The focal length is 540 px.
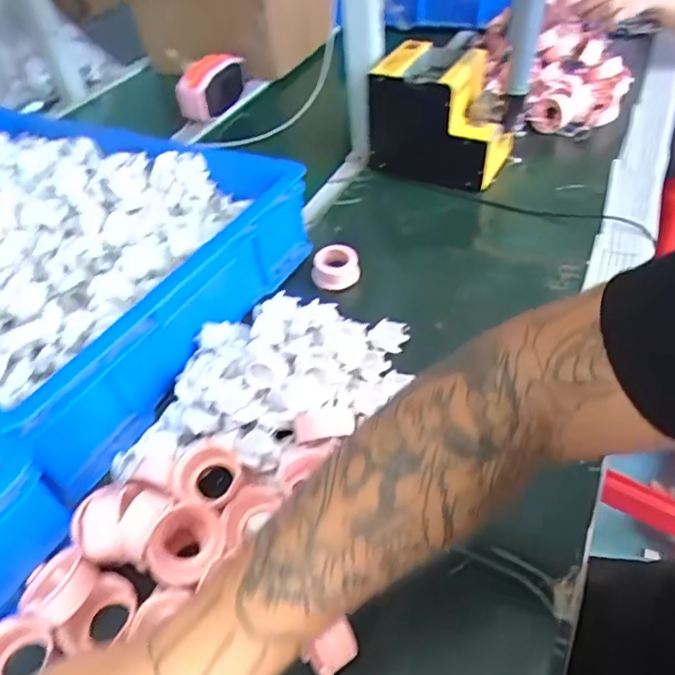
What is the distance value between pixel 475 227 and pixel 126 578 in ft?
1.843

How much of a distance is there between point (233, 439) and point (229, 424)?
0.045 feet

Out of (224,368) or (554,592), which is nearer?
(554,592)

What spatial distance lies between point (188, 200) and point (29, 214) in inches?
6.91

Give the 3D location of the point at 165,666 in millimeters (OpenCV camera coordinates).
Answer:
(-81, 154, 253)

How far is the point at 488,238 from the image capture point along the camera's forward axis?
26.98 inches

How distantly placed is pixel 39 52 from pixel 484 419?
49.43 inches

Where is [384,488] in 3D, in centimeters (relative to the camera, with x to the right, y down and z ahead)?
(2.4, 7.7, 27.6)

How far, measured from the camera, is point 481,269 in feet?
2.112

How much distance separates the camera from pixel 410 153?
2.574ft

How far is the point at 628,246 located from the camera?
24.74 inches

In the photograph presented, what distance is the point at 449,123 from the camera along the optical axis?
2.343 ft

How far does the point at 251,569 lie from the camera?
0.271 m

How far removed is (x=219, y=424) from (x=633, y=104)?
0.816 meters

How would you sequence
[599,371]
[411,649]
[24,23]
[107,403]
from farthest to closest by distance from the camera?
[24,23]
[107,403]
[411,649]
[599,371]

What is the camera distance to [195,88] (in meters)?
0.999

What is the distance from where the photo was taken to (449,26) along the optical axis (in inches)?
50.12

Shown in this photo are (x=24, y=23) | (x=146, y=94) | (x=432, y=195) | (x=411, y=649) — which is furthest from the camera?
(x=146, y=94)

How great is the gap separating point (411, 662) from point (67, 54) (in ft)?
4.266

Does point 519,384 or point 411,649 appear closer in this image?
point 519,384

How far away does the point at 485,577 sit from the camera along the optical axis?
0.412 meters

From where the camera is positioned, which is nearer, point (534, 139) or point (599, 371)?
point (599, 371)

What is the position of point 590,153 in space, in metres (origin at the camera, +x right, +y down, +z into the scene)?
(0.394, -0.287, 0.843)
